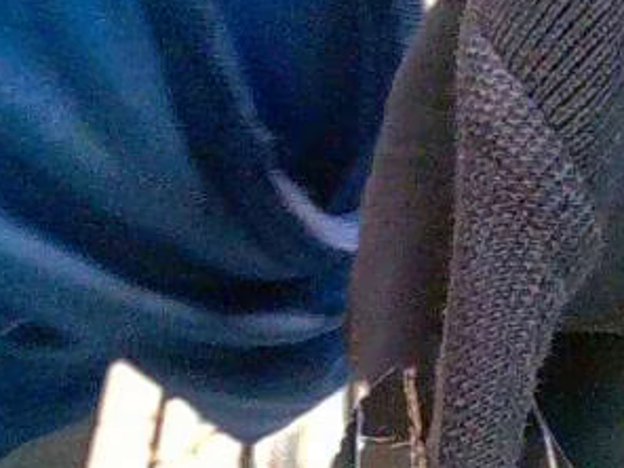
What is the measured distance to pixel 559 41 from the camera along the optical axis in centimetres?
7.5

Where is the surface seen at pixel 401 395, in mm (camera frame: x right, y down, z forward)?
(9, 17, 87)

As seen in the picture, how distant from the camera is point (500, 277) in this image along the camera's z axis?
7.1cm

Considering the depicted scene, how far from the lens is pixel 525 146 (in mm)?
72

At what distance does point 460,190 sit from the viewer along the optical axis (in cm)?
7.4

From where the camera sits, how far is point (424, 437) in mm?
80

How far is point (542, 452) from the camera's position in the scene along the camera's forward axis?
3.04 inches

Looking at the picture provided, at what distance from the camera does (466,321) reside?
7.1cm

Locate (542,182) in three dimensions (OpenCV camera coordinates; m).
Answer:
(0.020, -0.004, 0.071)

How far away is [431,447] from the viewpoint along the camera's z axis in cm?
7.5

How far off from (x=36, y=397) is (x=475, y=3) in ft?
1.237

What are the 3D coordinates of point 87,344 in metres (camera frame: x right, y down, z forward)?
(-0.107, 0.053, 0.411)

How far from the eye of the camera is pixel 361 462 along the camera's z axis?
0.258ft
